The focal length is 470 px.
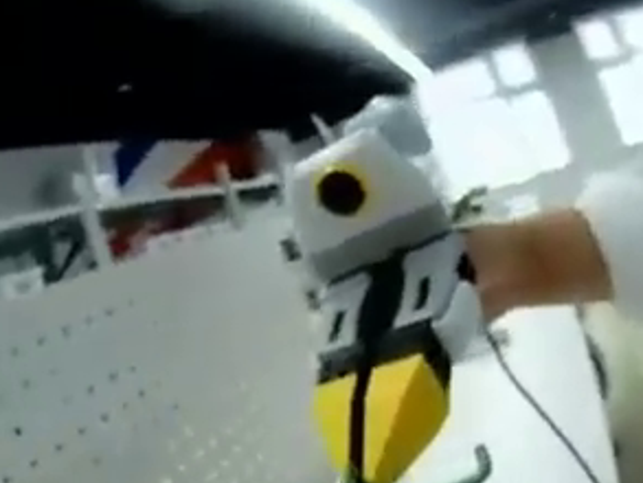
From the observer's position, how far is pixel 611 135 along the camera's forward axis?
4257 millimetres

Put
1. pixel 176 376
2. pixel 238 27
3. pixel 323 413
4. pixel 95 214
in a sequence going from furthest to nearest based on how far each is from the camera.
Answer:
pixel 238 27
pixel 95 214
pixel 176 376
pixel 323 413

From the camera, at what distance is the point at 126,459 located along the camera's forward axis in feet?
1.080

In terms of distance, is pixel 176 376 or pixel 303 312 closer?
pixel 176 376

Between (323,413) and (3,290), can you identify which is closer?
(323,413)

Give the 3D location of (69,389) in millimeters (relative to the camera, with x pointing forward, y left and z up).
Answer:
(311, 198, -108)

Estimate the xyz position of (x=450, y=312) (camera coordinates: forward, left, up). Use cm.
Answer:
(17.4, -5.0, -2.7)

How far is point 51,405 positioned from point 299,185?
249 millimetres

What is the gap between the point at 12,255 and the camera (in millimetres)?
2574

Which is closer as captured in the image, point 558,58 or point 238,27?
point 238,27

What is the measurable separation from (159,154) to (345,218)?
4.264 m

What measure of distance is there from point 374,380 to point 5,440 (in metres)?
0.269

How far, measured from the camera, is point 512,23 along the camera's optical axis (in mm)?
4543

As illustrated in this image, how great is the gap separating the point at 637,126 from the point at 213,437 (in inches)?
208.04

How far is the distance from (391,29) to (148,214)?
2751 millimetres

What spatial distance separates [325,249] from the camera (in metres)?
0.237

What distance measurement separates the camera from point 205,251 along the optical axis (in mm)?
518

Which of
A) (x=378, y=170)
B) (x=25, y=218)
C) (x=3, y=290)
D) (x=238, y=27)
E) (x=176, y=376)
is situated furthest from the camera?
(x=238, y=27)

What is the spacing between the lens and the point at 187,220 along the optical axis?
4.138m

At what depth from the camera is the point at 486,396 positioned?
67.4cm

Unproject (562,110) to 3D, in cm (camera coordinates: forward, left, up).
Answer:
(447.3, -258.4, 150.5)

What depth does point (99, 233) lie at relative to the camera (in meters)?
2.513

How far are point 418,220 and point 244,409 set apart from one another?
343 mm
